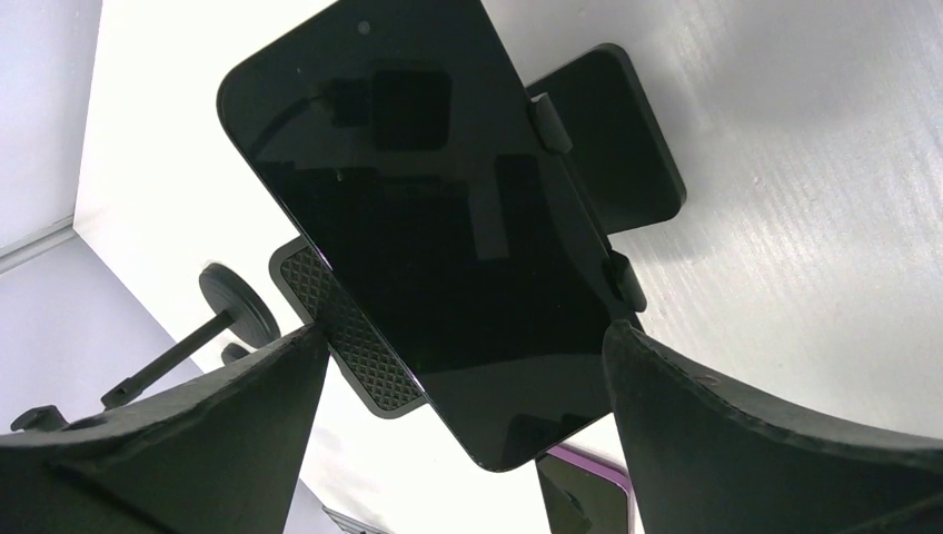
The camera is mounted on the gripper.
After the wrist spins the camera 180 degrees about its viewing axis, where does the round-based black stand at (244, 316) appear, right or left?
right
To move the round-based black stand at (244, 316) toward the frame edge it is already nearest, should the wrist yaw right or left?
right
